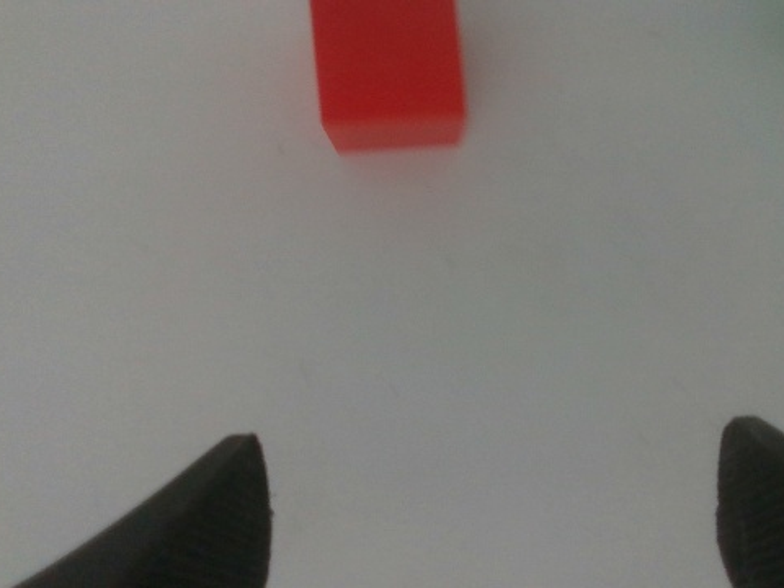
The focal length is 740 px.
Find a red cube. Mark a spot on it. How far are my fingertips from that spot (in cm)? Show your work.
Where the fingertips would meet: at (499, 487), depth ≈ 11.9 cm
Red cube: at (389, 75), depth ≈ 26.1 cm
Ahead = object depth − fingertip depth = 26.1 − 11.9 = 14.2 cm
Right of the fingertips ≈ -3.4 cm
Down from the fingertips ≈ -10.8 cm
Distance = √(ahead² + right² + down²) = √(14.2² + (-3.4)² + (-10.8)²) = 18.2 cm
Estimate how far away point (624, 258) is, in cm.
31.2
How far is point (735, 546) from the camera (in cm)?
11.3
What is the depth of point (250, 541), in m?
0.110
